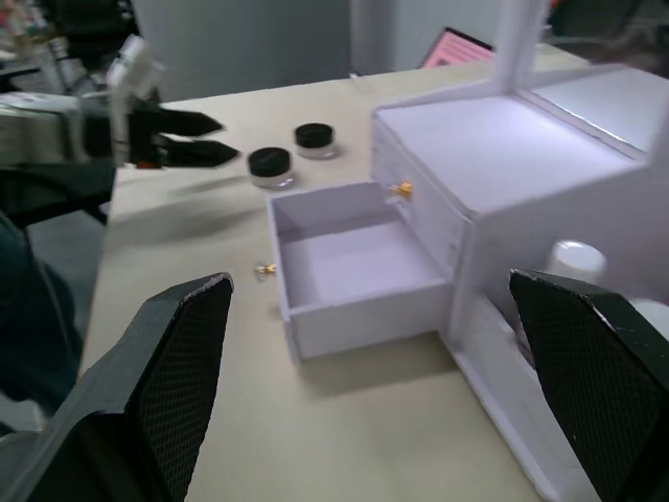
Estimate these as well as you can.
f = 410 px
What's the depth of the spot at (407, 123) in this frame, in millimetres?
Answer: 325 millimetres.
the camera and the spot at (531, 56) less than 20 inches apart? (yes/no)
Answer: Yes.
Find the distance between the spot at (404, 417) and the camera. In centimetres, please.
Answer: 26.4 centimetres.
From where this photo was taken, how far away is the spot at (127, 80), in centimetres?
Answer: 36.4 centimetres.
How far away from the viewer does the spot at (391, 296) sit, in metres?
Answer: 0.270 metres.
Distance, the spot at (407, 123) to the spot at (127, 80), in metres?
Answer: 0.254 metres.
